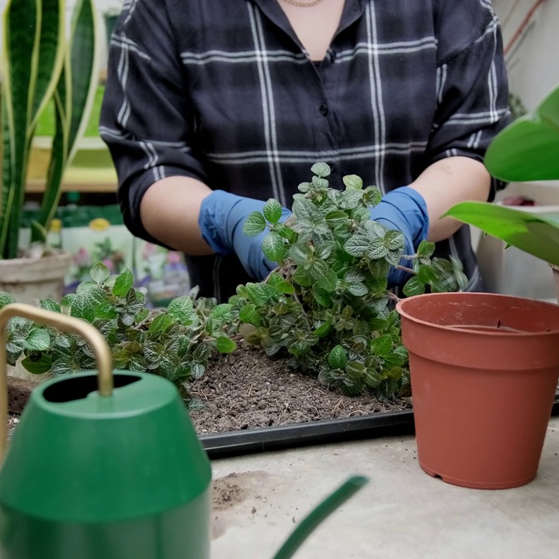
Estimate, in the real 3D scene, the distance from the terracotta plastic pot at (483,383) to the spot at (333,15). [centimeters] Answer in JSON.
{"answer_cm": 66.7}
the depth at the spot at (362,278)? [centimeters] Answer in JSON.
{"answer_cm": 81.2}
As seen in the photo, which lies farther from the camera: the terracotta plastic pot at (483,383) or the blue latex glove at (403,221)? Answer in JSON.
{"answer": "blue latex glove"}
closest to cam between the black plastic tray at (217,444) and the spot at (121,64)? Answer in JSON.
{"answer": "black plastic tray at (217,444)"}
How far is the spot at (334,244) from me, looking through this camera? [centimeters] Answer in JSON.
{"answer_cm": 79.7}
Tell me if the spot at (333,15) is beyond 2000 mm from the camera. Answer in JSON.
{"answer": false}
